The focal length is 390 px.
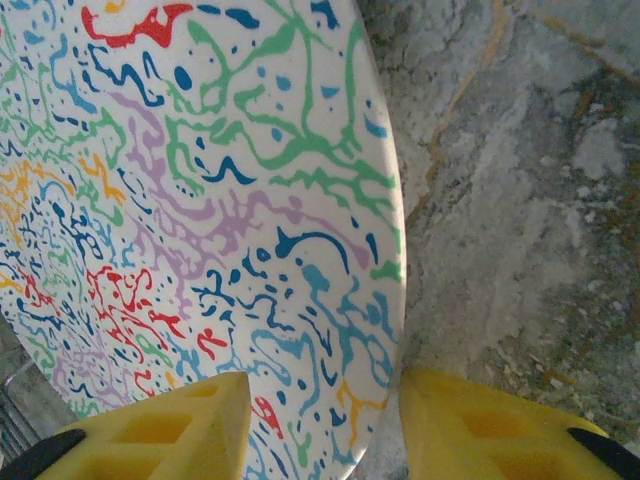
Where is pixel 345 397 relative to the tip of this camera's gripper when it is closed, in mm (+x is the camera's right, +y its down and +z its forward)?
(5, 2, 0)

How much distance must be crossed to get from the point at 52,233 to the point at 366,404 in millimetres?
152

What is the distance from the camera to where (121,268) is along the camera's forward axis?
0.14 metres

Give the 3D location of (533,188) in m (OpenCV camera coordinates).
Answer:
(0.036, -0.009, 0.065)

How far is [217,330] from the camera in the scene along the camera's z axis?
0.400 ft

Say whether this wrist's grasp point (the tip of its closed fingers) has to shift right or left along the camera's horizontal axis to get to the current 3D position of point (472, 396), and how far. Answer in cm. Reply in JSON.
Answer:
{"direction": "right", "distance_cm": 2.8}

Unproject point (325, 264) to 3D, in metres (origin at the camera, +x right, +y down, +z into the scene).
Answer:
(0.001, 0.005, 0.087)

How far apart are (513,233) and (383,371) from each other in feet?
0.12

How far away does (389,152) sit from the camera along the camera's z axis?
0.209ft

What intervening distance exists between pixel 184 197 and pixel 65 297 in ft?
0.38

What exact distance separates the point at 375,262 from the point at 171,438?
0.05 m

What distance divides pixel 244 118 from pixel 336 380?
0.07m

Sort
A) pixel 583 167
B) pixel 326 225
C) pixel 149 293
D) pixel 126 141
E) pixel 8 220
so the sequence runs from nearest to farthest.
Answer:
1. pixel 583 167
2. pixel 326 225
3. pixel 126 141
4. pixel 149 293
5. pixel 8 220

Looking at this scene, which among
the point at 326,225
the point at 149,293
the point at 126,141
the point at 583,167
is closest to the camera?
the point at 583,167

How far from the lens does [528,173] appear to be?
0.07m

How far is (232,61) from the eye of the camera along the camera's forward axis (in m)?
0.08

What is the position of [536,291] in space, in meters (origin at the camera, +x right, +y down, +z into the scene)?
(0.039, 0.009, 0.071)

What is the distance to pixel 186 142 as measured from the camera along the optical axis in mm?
101

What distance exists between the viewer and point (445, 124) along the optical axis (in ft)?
0.23

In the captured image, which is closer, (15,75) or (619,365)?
(619,365)

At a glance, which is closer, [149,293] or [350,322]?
[350,322]

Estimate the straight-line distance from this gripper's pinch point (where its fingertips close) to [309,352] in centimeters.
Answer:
1.1

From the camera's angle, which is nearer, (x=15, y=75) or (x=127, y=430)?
(x=127, y=430)

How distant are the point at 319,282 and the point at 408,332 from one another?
0.02m

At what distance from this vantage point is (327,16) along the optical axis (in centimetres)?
6.4

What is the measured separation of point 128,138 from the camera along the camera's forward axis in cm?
11.4

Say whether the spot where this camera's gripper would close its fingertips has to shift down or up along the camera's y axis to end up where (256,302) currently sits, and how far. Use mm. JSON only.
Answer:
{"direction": "up", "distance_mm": 18}
